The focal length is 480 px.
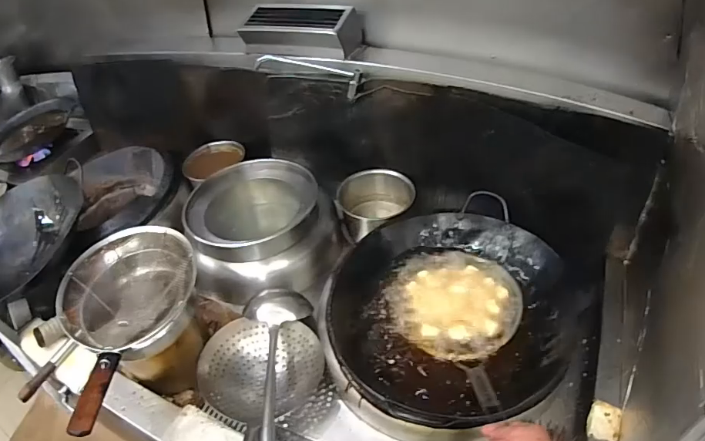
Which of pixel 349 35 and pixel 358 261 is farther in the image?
pixel 349 35

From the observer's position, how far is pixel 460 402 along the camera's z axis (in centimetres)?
68.4

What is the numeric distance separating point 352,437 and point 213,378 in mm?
277

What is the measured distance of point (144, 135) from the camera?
1.309 meters

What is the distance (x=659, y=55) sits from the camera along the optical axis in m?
0.799

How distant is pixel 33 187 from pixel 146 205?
0.360 metres

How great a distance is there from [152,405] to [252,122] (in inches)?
28.34

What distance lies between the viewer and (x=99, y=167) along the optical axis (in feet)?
4.237

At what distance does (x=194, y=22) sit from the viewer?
119.6cm

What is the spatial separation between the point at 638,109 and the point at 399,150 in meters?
0.532

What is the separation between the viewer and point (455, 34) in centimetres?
98.3

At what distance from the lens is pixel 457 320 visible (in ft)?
2.605

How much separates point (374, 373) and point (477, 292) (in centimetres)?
24.7

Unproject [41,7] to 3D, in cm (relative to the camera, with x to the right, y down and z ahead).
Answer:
(-117.9, -83.2, 137.5)

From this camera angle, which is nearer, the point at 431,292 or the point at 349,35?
the point at 431,292

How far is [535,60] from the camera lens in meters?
0.932

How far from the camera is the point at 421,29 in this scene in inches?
39.76

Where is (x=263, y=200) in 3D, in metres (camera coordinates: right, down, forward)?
(-0.215, -0.051, 1.138)

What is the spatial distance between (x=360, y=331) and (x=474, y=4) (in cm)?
72.3

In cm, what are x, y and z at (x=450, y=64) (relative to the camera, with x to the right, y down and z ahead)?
(20.4, -33.7, 96.2)
